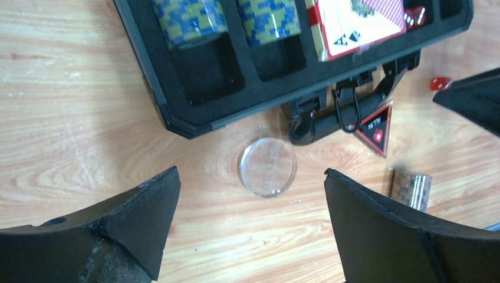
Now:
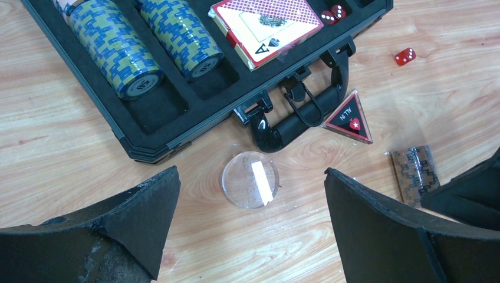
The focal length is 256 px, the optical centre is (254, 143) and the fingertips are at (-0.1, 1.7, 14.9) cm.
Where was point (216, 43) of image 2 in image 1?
[298, 17]
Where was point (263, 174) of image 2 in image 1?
[282, 164]
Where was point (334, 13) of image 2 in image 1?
[415, 16]
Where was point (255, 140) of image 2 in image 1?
[292, 132]
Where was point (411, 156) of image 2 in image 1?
[414, 182]
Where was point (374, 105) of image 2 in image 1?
[399, 120]
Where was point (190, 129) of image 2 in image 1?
[239, 112]
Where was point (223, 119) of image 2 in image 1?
[273, 106]
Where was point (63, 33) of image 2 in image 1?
out of view
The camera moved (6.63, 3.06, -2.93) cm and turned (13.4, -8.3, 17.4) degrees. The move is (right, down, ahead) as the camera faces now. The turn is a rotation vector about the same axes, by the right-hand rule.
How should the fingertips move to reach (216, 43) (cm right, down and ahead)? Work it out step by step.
Match in image 1: (298, 17)
Lens distortion: small
Corrected for the turn = (298, 17) rotated by (-13.4, 8.3, -17.4) degrees = (302, 70)
Disparity in x = 302 − 216 = 86 px
Pixels from centre = 302 − 254 = 48 px
Depth = (focal length × move right − pixels from centre × move ahead) ÷ disparity = (256 × 6.63 − 48 × (-2.93)) ÷ 86 = (1697.28 − (-140.64)) ÷ 86 = 1837.92 ÷ 86 = 21.4 cm
Right of the camera = (x − centre x) × depth ÷ focal length = (216 − 254) × 21.4 ÷ 256 = -3.2 cm
Down from the camera = (y − centre y) × depth ÷ focal length = (43 − 143) × 21.4 ÷ 256 = -8.4 cm
From the fingertips = (right, down, depth) − fingertips = (-3.2, -8.4, 21.4) − (-0.1, 1.7, 14.9) = (-3.1, -10.1, 6.5) cm
Between the fingers? no
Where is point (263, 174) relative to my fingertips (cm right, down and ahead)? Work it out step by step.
Match in image 1: (282, 164)
Lens distortion: small
Corrected for the turn = (282, 164) rotated by (-13.4, 8.3, -17.4) degrees = (337, 211)
Disparity in x = 337 − 263 = 74 px
Pixels from centre = 337 − 254 = 83 px
Depth = (focal length × move right − pixels from centre × move ahead) ÷ disparity = (256 × 6.63 − 83 × (-2.93)) ÷ 74 = (1697.28 − (-243.19)) ÷ 74 = 1940.47 ÷ 74 = 26.2 cm
Right of the camera = (x − centre x) × depth ÷ focal length = (263 − 254) × 26.2 ÷ 256 = 0.9 cm
Down from the camera = (y − centre y) × depth ÷ focal length = (174 − 143) × 26.2 ÷ 256 = 3.2 cm
From the fingertips = (right, down, depth) − fingertips = (0.9, 3.2, 26.2) − (-0.1, 1.7, 14.9) = (1.0, 1.5, 11.3) cm
Between the fingers? no
